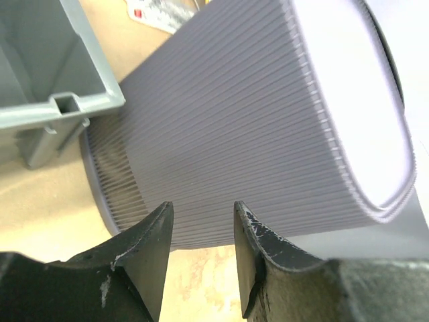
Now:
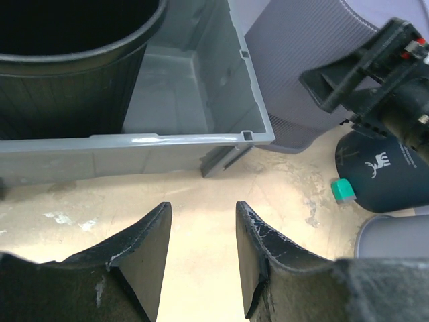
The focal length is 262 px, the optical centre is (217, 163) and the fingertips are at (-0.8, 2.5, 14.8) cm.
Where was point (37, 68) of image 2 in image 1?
out of view
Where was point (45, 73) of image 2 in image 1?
out of view
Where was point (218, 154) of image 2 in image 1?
[33, 138]
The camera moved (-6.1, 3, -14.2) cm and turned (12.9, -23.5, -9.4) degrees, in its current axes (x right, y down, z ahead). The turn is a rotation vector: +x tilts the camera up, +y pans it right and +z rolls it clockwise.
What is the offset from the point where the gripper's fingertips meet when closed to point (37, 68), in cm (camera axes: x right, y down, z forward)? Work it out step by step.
In image 1: out of view, so can't triangulate
Depth: about 17.3 cm
Right of the camera: about -12.1 cm
Down from the camera: about -6.4 cm
Offset = (right, down, depth) - fingertips = (-12.1, -6.4, 17.3) - (-0.8, 2.5, 14.8) = (-11.3, -8.9, 2.5) cm
Between the fingers? no
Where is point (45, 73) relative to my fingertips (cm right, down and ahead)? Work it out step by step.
In image 1: out of view, so can't triangulate
Depth: about 17.9 cm
Right of the camera: about -11.9 cm
Down from the camera: about -6.2 cm
Offset = (right, down, depth) - fingertips = (-11.9, -6.2, 17.9) - (-0.8, 2.5, 14.8) = (-11.1, -8.7, 3.1) cm
Between the fingers? no
